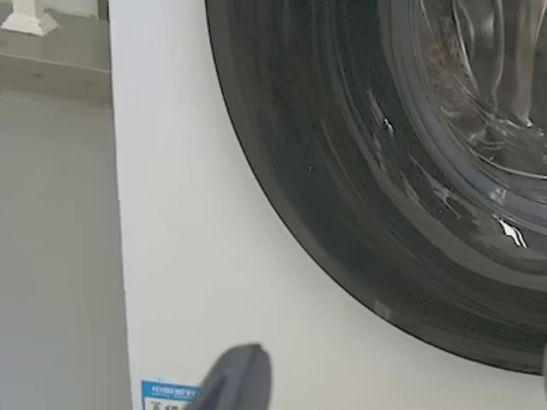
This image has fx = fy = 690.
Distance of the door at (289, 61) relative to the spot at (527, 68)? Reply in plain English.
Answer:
Just about 0.165 m.
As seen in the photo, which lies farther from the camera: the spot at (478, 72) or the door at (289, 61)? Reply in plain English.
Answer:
The more distant is the spot at (478, 72).
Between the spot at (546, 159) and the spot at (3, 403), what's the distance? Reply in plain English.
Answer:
I get 0.536 m.
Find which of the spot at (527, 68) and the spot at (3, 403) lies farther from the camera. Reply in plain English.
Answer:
My answer is the spot at (3, 403).
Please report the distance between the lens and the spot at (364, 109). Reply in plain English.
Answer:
About 0.395 m from the camera.
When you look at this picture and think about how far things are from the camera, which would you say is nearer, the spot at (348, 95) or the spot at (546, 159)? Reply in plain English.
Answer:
Looks like the spot at (348, 95).
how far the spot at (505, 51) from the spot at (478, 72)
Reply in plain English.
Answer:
About 0.022 m.
